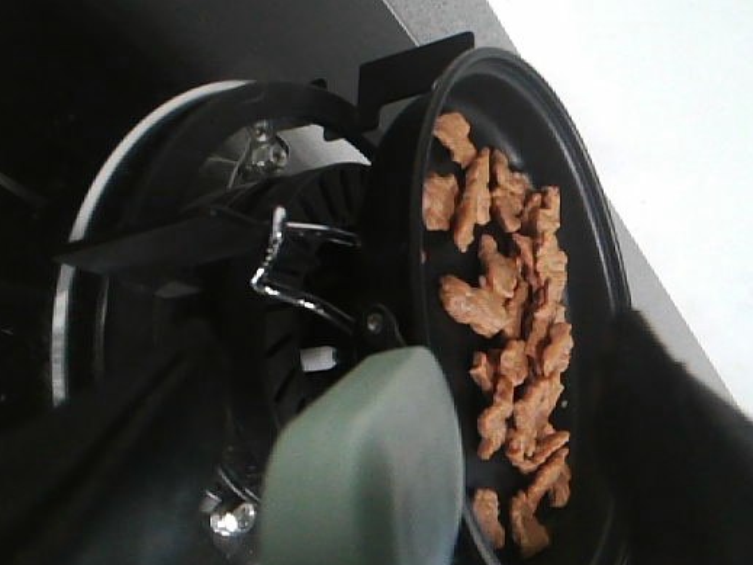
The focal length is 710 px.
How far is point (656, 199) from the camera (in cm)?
60.4
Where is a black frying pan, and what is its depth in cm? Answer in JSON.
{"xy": [512, 112], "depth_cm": 25.7}
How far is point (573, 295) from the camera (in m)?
0.285
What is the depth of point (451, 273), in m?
0.217
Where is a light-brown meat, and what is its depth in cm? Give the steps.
Location: (478, 308)
Edge pixels: (460, 323), (480, 289)
Size in pixels = sqrt((480 - 460)**2 + (323 - 289)**2) = 39 px
Physical size ~ 1.3 cm
Distance from the camera = focal length * physical size / size in pixels = 710 * 1.3 / 39 = 23.7 cm
